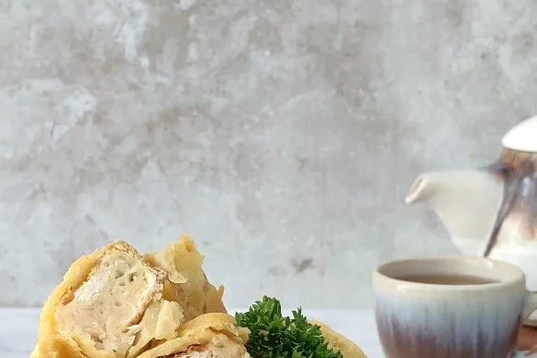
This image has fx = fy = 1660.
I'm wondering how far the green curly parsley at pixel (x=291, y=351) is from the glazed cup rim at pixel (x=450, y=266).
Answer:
0.223 metres
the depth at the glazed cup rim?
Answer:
0.819 metres
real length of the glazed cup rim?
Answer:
0.073 metres
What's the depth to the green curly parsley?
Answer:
0.620 metres
